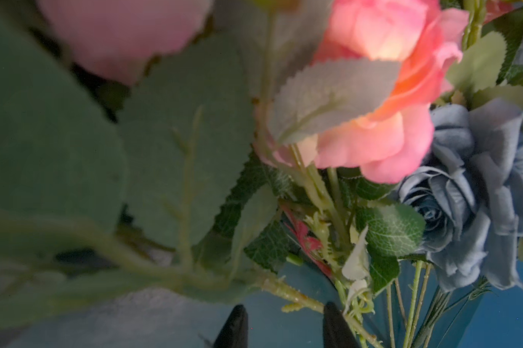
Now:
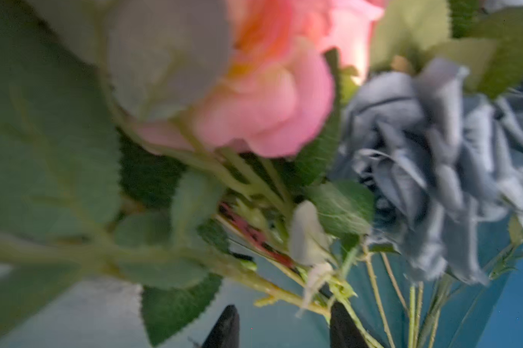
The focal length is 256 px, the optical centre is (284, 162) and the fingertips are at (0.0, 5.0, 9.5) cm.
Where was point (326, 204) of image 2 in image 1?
[385, 224]
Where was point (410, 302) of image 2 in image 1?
[409, 314]
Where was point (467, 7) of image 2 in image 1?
[509, 58]
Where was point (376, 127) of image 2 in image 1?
[433, 149]
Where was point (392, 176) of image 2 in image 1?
[446, 191]
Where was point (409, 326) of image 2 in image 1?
[405, 335]
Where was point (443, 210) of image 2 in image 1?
[489, 223]
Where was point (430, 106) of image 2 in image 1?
[482, 136]
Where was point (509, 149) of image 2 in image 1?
out of view
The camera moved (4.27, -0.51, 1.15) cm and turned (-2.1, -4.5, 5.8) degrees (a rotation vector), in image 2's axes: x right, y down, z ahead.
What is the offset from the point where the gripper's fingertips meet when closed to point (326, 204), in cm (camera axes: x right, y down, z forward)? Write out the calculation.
Match in image 1: (385, 224)
Lens distortion: small
Without the rotation = (385, 224) rotated by (2.1, 4.5, -5.8) degrees = (414, 204)
Parallax in x = 414 - 326 = 88 px
Pixels from centre = 414 - 284 = 130 px
Depth = (focal length × move right - pixels from centre × move ahead) / parallax = (256 × 4.27 - 130 × 1.15) / 88 = (1093.12 - 149.5) / 88 = 943.62 / 88 = 10.7 cm
Right of the camera ≈ 1.8 cm
Down from the camera ≈ 1.6 cm
Offset = (right, down, depth) - fingertips = (1.8, 1.6, 10.7) - (0.0, 5.0, 9.5) = (1.8, -3.4, 1.2) cm
Between the fingers? no
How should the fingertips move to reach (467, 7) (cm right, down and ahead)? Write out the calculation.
Match in image 1: (509, 58)
Lens distortion: small
Without the rotation = (509, 58) rotated by (2.1, 4.5, -5.8) degrees = (538, 13)
Parallax in x = 538 - 467 = 71 px
Pixels from centre = 538 - 284 = 254 px
Depth = (focal length × move right - pixels from centre × move ahead) / parallax = (256 × 4.27 - 254 × 1.15) / 71 = (1093.12 - 292.1) / 71 = 801.02 / 71 = 11.3 cm
Right of the camera ≈ 8.1 cm
Down from the camera ≈ -6.5 cm
Offset = (right, down, depth) - fingertips = (8.1, -6.5, 11.3) - (0.0, 5.0, 9.5) = (8.1, -11.5, 1.8) cm
Between the fingers? no
